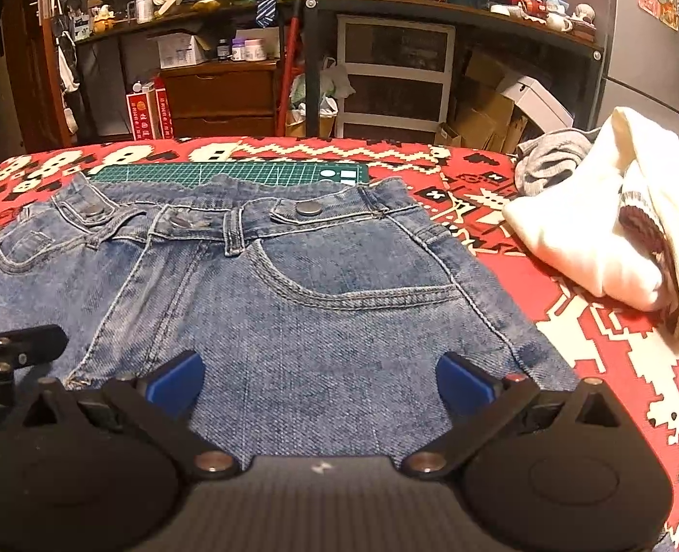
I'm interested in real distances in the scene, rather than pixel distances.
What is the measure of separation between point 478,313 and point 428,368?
0.157 feet

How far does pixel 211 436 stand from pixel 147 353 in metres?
0.053

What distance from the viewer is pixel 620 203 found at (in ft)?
0.573

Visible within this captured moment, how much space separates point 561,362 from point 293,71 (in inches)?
47.82

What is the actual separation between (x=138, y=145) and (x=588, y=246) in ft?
1.613

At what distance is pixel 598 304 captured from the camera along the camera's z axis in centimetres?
19.5

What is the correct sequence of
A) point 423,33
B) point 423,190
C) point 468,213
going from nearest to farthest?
point 468,213 → point 423,190 → point 423,33

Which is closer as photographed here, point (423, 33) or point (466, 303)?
point (466, 303)

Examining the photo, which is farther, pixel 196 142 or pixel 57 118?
pixel 57 118

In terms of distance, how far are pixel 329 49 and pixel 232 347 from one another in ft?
4.635

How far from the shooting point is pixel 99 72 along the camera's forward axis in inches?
57.82

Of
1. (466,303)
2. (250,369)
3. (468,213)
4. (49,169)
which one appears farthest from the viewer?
(49,169)

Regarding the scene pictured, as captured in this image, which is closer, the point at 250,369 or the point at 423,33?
the point at 250,369

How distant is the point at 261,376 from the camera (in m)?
0.143

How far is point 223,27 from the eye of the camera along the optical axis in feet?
3.844

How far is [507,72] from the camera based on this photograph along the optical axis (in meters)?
1.047

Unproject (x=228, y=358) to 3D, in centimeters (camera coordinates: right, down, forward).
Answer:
(-4.8, 3.6, 14.8)

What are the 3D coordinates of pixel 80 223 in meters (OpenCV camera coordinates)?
(-0.201, -0.040, 0.226)

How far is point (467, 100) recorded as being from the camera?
1.217 metres

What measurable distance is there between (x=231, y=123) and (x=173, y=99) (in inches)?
11.22

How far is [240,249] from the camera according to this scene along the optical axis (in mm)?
201

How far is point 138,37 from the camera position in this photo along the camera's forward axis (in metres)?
1.354

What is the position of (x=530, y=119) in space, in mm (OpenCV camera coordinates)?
(636, -509, 987)
